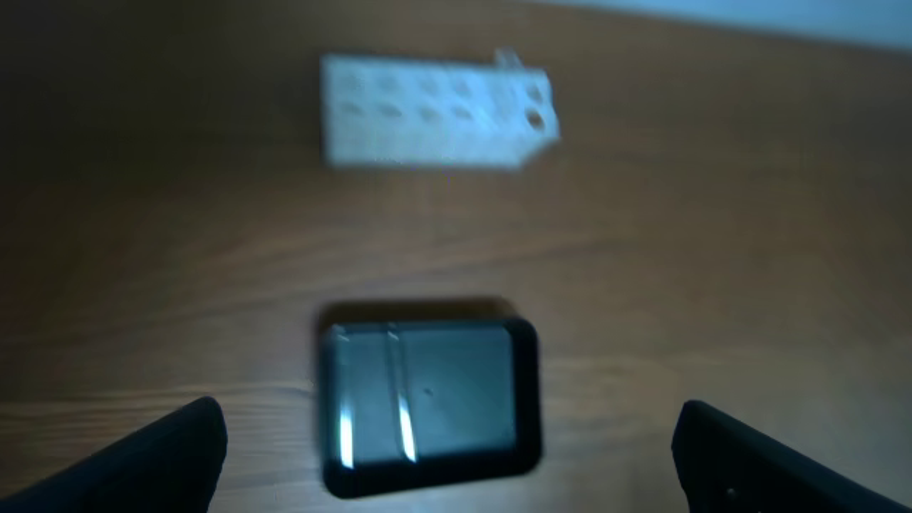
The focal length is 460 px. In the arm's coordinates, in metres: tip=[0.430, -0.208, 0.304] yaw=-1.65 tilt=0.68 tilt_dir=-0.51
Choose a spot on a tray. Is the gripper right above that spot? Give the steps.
Tray: pixel (426, 403)
Going straight down, the gripper lands at: (352, 345)
Offset right in the picture ≈ 0.066 m
Offset up in the picture ≈ -0.050 m
Picture right, in the arm's axes = (cos(yaw), sin(yaw)) = (cos(-1.65), sin(-1.65)) = (-0.079, -0.997)
Picture up, in the arm's axes = (-sin(yaw), cos(yaw)) = (0.997, -0.079)
Move = offset right · picture right + offset up · picture up = 0.066 · (-0.079, -0.997) + (-0.050) · (0.997, -0.079) = (-0.055, -0.062) m
Target = tip + move = (0.430, -0.208) + (-0.055, -0.062) = (0.375, -0.270) m
Length of the move = √((-0.055)² + (-0.062)²) = 0.083 m
Lined up (within 0.02 m)? 0.083 ≥ 0.02, so no
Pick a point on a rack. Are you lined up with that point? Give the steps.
Rack: pixel (433, 110)
Going straight down, the gripper lands at: (352, 345)
Offset right in the picture ≈ 0.047 m
Offset up in the picture ≈ 0.178 m
Picture right, in the arm's axes = (cos(yaw), sin(yaw)) = (cos(-1.65), sin(-1.65)) = (-0.079, -0.997)
Picture up, in the arm's axes = (-sin(yaw), cos(yaw)) = (0.997, -0.079)
Move = offset right · picture right + offset up · picture up = 0.047 · (-0.079, -0.997) + 0.178 · (0.997, -0.079) = (0.174, -0.061) m
Target = tip + move = (0.430, -0.208) + (0.174, -0.061) = (0.604, -0.269) m
Length of the move = √(0.174² + (-0.061)²) = 0.184 m
Lined up (within 0.02 m)? 0.184 ≥ 0.02, so no
